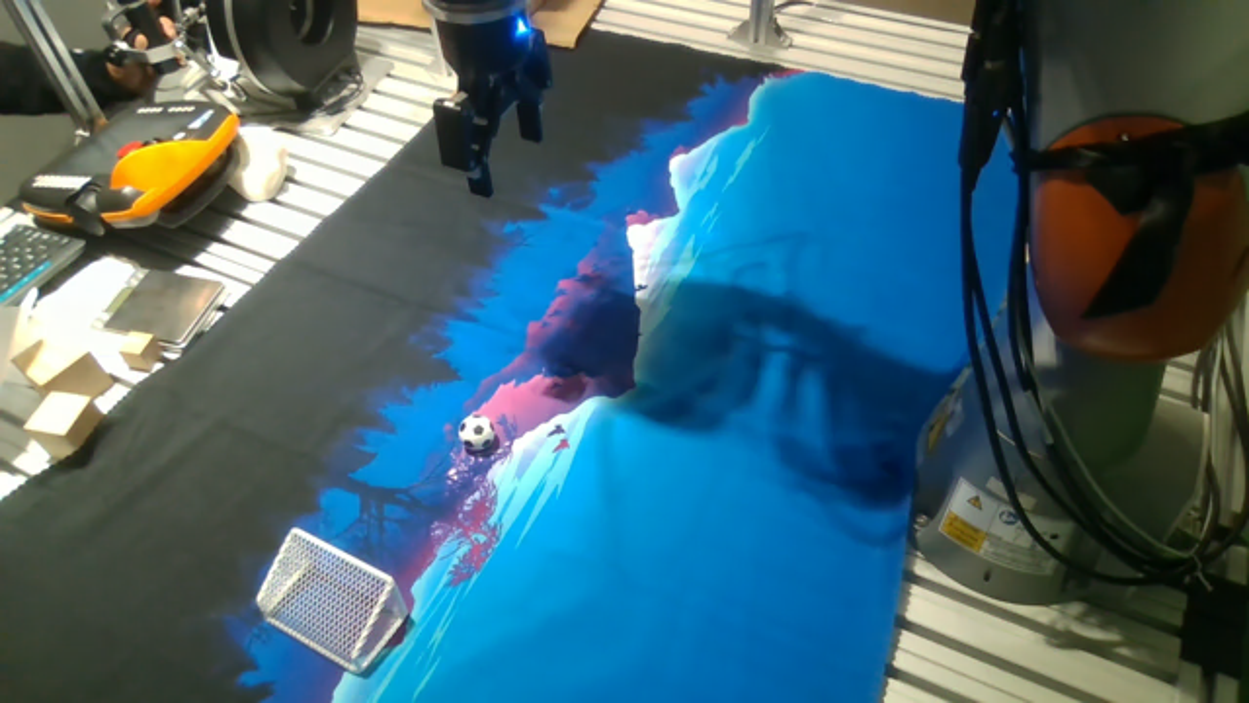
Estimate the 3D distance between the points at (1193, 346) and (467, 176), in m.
0.56
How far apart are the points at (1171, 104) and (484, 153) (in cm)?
51.1
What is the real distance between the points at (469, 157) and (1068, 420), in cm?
50.6
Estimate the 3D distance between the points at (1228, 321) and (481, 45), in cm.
53.6
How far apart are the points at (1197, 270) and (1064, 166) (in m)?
0.08
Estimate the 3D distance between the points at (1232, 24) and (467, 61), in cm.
51.0
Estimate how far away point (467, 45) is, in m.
0.70
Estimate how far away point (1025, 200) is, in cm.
51.3
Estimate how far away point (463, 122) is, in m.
0.72
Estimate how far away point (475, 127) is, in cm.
76.1
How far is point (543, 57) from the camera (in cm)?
80.5
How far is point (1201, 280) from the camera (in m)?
0.46
